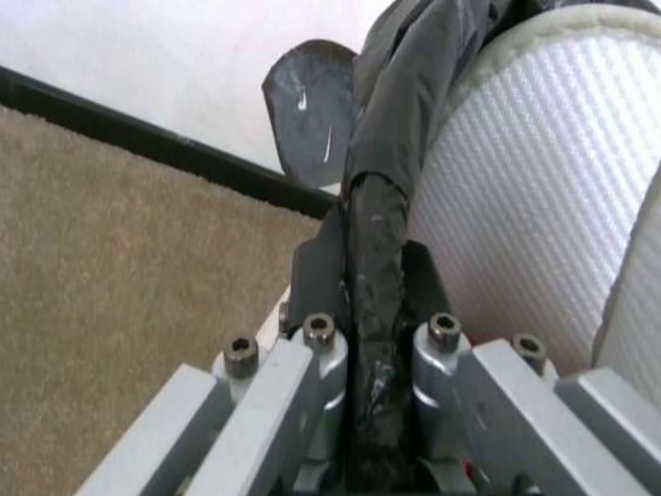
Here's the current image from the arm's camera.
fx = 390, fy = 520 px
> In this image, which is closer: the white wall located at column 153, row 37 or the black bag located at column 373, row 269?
black bag
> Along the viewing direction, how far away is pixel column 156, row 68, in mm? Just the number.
450
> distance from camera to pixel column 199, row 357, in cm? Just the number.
49.9
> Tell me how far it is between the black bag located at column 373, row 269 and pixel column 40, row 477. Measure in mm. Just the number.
460
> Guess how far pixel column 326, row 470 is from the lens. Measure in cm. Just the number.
9.1
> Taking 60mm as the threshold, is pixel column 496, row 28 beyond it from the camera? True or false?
true
